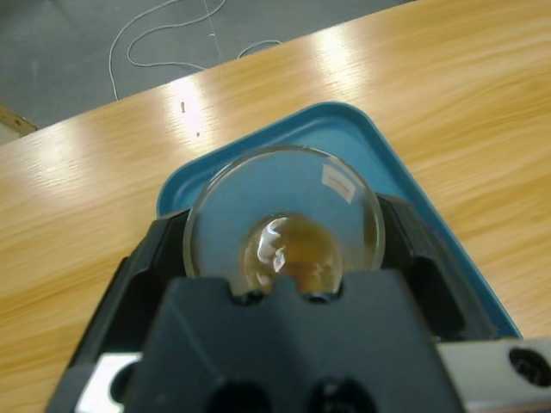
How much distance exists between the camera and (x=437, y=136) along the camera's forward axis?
18.6cm

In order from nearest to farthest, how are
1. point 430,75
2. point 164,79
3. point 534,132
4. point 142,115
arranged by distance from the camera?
point 534,132 < point 430,75 < point 142,115 < point 164,79

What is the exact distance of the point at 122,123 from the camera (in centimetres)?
22.9

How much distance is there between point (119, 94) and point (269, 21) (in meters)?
0.845

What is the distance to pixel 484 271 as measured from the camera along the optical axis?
0.513 ft

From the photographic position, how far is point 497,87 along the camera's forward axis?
0.628 feet

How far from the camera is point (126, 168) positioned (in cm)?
21.4

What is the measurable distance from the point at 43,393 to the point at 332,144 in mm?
271

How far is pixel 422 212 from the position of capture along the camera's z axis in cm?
16.8

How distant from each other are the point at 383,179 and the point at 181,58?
4.915ft

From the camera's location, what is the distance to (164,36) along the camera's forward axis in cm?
136.4

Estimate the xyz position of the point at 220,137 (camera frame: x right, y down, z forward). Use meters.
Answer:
(-0.050, -0.071, 0.211)

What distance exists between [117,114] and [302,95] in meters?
0.169

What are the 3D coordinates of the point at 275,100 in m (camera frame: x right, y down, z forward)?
(-0.004, -0.103, 0.214)

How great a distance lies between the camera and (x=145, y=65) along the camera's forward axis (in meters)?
1.317

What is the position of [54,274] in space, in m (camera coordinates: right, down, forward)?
(-0.175, 0.039, 0.195)

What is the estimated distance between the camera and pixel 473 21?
0.212 m

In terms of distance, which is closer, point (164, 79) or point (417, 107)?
point (417, 107)

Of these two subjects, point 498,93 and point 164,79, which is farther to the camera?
point 164,79

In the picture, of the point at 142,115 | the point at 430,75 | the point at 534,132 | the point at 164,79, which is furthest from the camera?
the point at 164,79

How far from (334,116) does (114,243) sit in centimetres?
19.5

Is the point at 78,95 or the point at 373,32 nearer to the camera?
the point at 373,32

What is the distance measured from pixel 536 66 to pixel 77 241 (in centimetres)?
38.8
